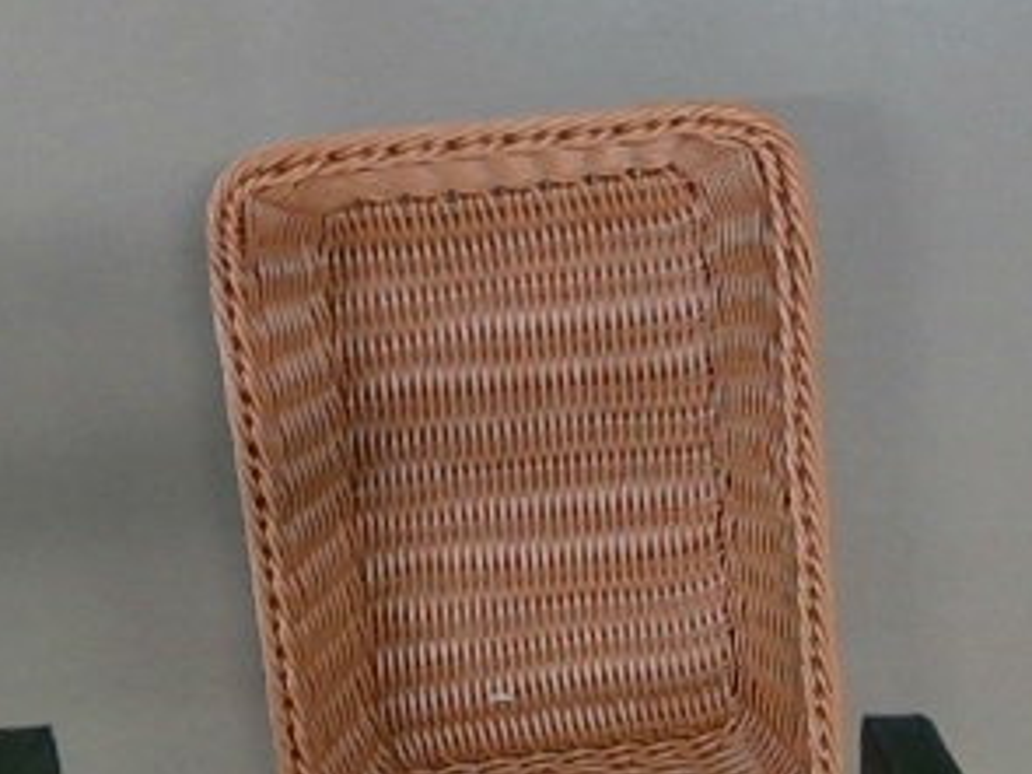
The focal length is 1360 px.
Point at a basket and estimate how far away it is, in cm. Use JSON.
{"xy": [519, 348], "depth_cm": 60.6}
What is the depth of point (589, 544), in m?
0.620
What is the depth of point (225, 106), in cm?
59.2
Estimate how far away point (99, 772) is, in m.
0.642
